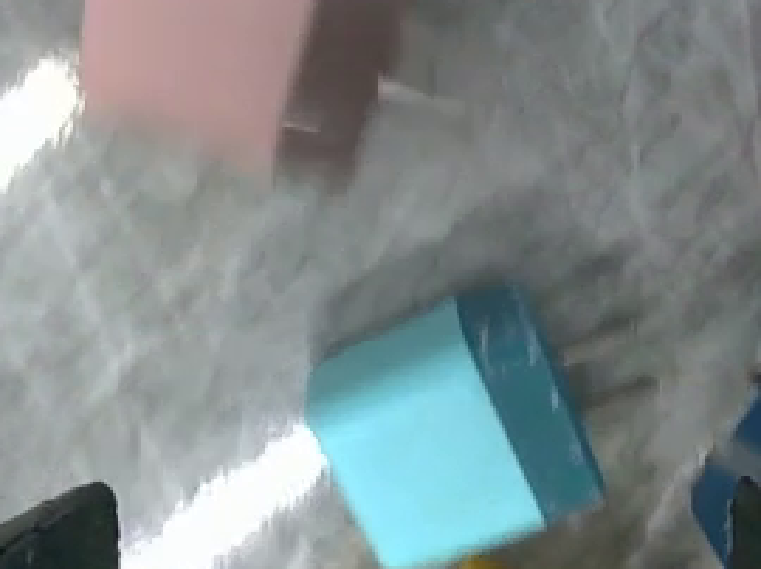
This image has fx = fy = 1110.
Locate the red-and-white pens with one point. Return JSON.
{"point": null}
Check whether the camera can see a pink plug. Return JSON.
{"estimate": true}
